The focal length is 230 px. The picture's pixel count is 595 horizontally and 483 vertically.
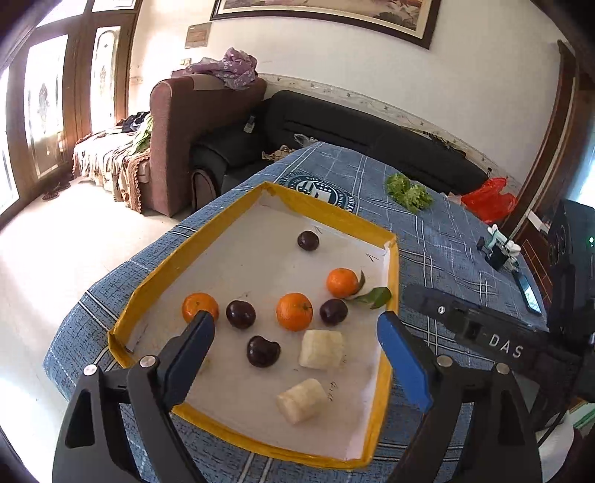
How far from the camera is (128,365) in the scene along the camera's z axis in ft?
0.390

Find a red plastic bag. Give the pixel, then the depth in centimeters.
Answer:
[489,199], 94.3 centimeters

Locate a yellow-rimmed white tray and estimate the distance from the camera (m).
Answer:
[335, 217], 0.353 m

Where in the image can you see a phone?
[530, 292]

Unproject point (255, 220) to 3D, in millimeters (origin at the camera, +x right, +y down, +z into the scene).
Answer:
(-61, -44, 332)

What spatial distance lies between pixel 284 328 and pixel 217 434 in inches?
5.11

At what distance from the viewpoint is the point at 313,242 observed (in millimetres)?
310

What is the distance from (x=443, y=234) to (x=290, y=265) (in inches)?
16.05

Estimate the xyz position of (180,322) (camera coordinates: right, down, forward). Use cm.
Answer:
(-11.2, 7.1, 19.4)

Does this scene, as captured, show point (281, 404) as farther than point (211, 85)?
No

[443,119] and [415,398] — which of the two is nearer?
[415,398]

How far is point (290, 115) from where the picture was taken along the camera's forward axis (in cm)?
143.9

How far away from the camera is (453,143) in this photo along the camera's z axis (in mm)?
1316

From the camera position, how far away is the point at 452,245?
1.341 ft

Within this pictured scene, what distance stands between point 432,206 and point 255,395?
2.158ft

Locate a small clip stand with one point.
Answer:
(498, 253)

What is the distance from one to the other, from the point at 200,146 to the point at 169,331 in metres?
1.291

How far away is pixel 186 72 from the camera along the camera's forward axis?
94.2 cm

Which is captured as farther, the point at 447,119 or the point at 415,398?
the point at 447,119

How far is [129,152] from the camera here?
3.971 feet

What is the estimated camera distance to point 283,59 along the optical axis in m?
1.375
